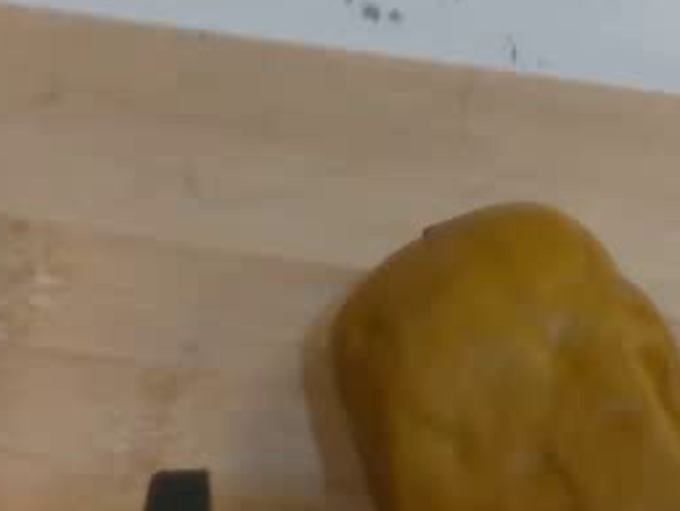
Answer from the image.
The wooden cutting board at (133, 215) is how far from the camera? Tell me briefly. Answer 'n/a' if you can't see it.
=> 0.312 metres, roughly.
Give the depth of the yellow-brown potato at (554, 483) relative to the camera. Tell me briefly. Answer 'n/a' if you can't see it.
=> 0.249 metres from the camera.
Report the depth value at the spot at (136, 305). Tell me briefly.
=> Looks like 0.307 metres.
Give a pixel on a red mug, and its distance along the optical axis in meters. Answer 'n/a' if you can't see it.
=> n/a
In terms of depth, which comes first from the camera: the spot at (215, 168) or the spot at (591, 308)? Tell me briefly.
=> I'd say the spot at (591, 308).
